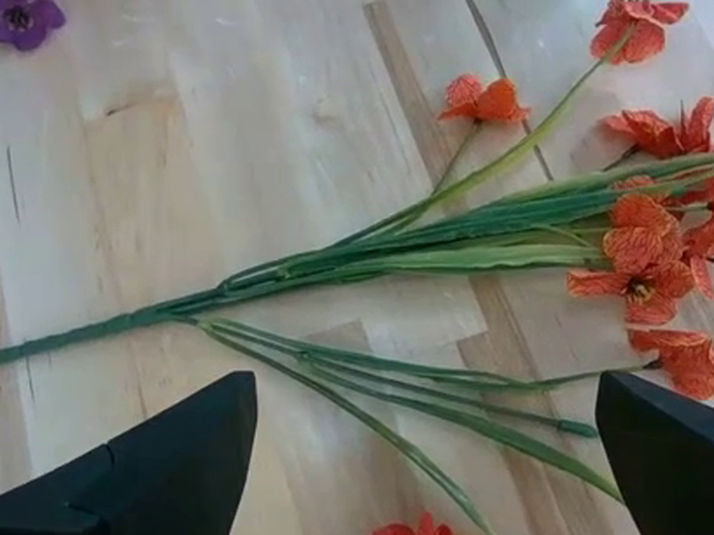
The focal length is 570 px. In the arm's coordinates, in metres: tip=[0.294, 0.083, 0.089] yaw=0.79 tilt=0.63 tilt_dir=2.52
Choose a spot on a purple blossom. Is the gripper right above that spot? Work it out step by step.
Purple blossom: at (18, 21)
Going straight down, the gripper lands at: (448, 426)
Offset right in the picture ≈ -0.190 m
Offset up in the picture ≈ 0.179 m
Picture right, in the arm's axes = (cos(yaw), sin(yaw)) = (cos(0.79), sin(0.79)) = (0.704, 0.710)
Picture up, in the arm's axes = (-sin(yaw), cos(yaw)) = (-0.710, 0.704)
Move = offset right · picture right + offset up · picture up = -0.190 · (0.704, 0.710) + 0.179 · (-0.710, 0.704) = (-0.261, -0.009) m
Goal = tip + move = (0.294, 0.083) + (-0.261, -0.009) = (0.033, 0.074) m
Distance to move = √((-0.261)² + (-0.009)²) = 0.261 m
Lined up (within 0.02 m)? 0.261 ≥ 0.02, so no
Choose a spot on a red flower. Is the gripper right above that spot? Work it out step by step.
Red flower: at (489, 105)
Going straight down, the gripper lands at: (448, 426)
Offset right in the picture ≈ 0.018 m
Offset up in the picture ≈ 0.125 m
Picture right, in the arm's axes = (cos(yaw), sin(yaw)) = (cos(0.79), sin(0.79)) = (0.704, 0.710)
Picture up, in the arm's axes = (-sin(yaw), cos(yaw)) = (-0.710, 0.704)
Move = offset right · picture right + offset up · picture up = 0.018 · (0.704, 0.710) + 0.125 · (-0.710, 0.704) = (-0.076, 0.101) m
Goal = tip + move = (0.294, 0.083) + (-0.076, 0.101) = (0.218, 0.184) m
Distance to move = √((-0.076)² + 0.101²) = 0.126 m
Lined up (within 0.02 m)? 0.126 ≥ 0.02, so no
